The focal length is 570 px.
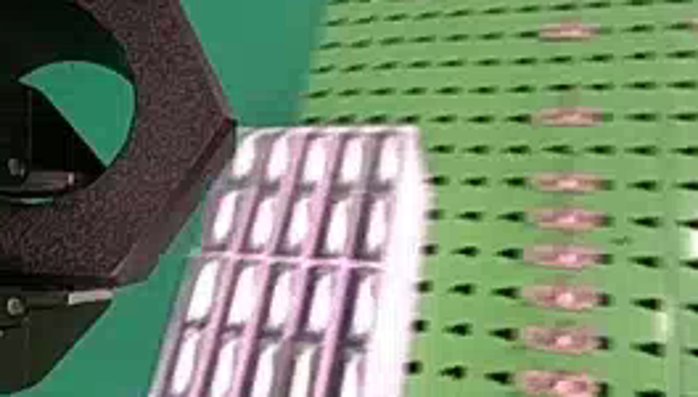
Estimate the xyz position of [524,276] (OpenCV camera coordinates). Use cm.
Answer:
(20.5, 9.2, 66.4)

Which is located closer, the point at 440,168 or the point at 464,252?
the point at 464,252

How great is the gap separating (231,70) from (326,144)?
15.7cm

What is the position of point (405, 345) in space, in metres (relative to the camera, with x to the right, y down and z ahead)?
(0.064, 0.166, 0.636)

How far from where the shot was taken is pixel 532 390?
59.8 cm

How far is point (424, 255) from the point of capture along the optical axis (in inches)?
27.97

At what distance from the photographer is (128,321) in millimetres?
529

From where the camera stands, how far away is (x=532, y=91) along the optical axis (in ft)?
2.604

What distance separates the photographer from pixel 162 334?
22.55 inches

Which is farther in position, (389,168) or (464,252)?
(464,252)

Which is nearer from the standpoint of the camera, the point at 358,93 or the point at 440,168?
the point at 440,168

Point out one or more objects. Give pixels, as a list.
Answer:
- nut (175,115)

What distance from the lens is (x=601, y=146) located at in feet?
2.373

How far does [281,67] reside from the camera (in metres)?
0.823

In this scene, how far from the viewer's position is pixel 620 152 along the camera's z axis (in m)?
0.713

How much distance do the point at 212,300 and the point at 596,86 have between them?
566mm

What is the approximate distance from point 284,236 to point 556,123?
0.400 meters

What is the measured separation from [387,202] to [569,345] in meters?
0.257
